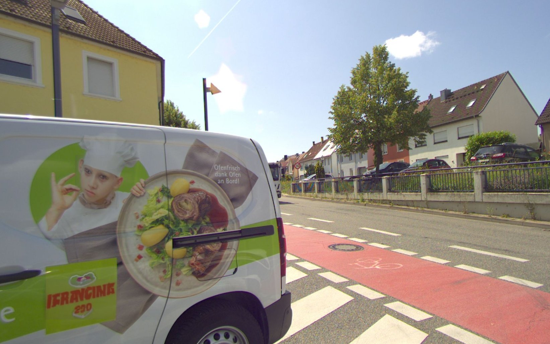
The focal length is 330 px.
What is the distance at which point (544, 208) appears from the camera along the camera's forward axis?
10.5 meters

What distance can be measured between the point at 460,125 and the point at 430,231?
112 feet

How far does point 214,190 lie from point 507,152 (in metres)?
14.8

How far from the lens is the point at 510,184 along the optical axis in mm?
11554

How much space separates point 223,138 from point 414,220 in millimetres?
10121

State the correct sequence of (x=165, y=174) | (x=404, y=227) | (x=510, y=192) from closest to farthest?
(x=165, y=174), (x=404, y=227), (x=510, y=192)

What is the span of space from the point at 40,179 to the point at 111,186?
32 cm

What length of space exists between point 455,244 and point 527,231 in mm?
3470

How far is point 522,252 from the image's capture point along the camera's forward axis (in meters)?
6.48

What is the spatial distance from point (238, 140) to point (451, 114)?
1683 inches

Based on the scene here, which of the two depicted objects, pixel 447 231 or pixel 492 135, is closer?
pixel 447 231

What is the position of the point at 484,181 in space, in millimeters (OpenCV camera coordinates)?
(7969, 342, 12391)

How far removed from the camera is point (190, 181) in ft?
6.89

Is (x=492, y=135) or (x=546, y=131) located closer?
(x=492, y=135)

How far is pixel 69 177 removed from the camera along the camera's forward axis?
5.76 ft

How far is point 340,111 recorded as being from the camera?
2038 cm

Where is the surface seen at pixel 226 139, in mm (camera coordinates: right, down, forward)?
(-337, -215, 2303)

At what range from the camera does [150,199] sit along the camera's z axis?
1.94 meters

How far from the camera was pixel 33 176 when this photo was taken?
166cm

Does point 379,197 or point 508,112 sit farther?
point 508,112

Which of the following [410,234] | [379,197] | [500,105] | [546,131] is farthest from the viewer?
[500,105]

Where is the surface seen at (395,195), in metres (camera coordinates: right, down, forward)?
(6.01, 1.15, 16.28)

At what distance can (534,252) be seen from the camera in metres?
6.46
